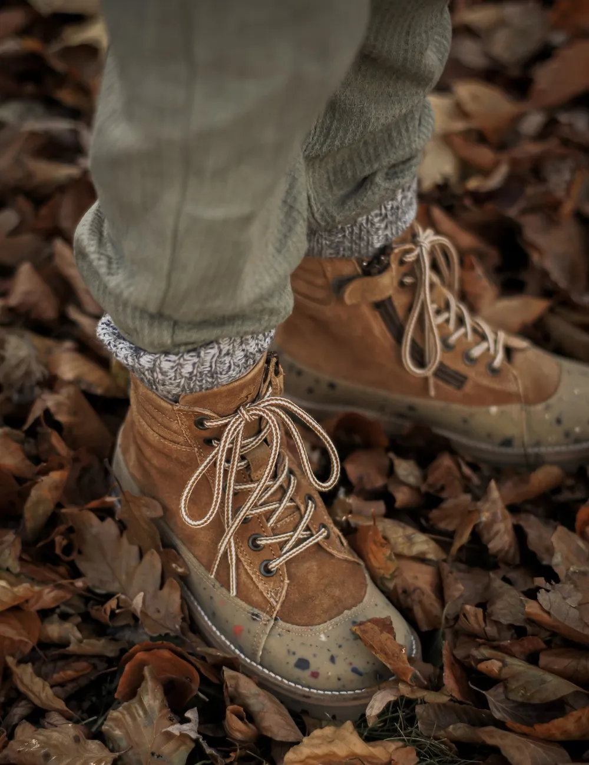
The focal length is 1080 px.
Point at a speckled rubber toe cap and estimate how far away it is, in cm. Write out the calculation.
Pixel: (287, 641)
Edges: (186, 597), (416, 655)
Size in pixels = sqrt((416 - 186)^2 + (655 - 597)^2) = 237 px
Real size ≈ 14.4 cm
Distance from the camera = focal length * real size / size in pixels = 1080 * 14.4 / 237 = 65.6 cm
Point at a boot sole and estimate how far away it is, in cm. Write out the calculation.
Pixel: (252, 669)
Edges: (112, 469), (354, 719)
Size in pixels = sqrt((354 - 112)^2 + (719 - 469)^2) = 348 px
Real size ≈ 21.2 cm
Distance from the camera = focal length * real size / size in pixels = 1080 * 21.2 / 348 = 65.8 cm
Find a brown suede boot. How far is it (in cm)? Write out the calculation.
Pixel: (258, 537)
Edges: (135, 381), (356, 714)
Size in pixels = sqrt((356 - 135)^2 + (714 - 381)^2) = 400 px
Real size ≈ 24.3 cm
Distance from the camera = focal length * real size / size in pixels = 1080 * 24.3 / 400 = 65.6 cm
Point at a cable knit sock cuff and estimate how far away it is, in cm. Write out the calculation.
Pixel: (187, 362)
Edges: (115, 357), (255, 363)
Size in pixels = sqrt((255 - 115)^2 + (363 - 357)^2) = 140 px
Real size ≈ 7.7 cm
Distance from the camera = focal length * real size / size in pixels = 1080 * 7.7 / 140 = 59.4 cm
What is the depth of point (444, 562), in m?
0.712
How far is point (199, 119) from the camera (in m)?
0.475
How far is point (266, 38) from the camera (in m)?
0.464
